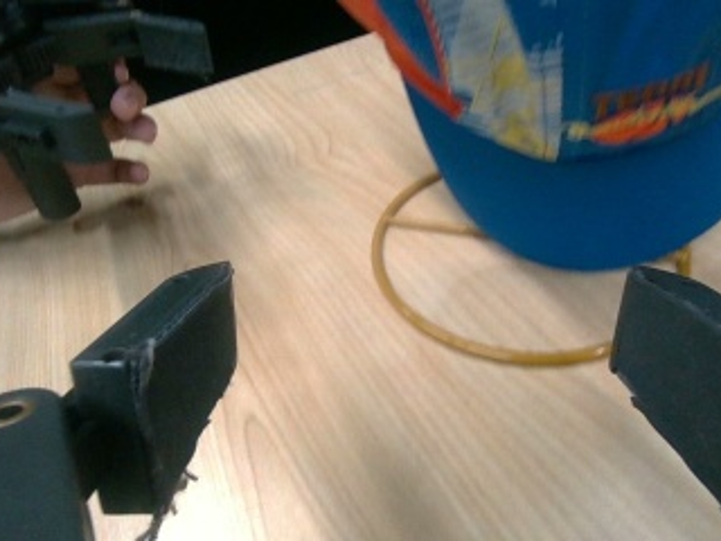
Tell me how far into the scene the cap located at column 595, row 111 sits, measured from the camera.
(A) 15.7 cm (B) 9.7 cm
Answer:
A
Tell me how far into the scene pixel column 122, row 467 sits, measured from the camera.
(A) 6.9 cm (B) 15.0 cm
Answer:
A
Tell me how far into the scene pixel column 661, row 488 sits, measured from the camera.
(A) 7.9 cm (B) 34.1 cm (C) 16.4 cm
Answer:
C
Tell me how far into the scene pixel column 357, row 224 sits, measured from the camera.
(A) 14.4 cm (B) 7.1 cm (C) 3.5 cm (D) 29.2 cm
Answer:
D
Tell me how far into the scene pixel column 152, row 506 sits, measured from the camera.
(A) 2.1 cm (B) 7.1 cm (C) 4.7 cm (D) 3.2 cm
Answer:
B
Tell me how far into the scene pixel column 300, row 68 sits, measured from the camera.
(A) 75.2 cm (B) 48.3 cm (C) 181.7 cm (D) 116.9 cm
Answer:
B
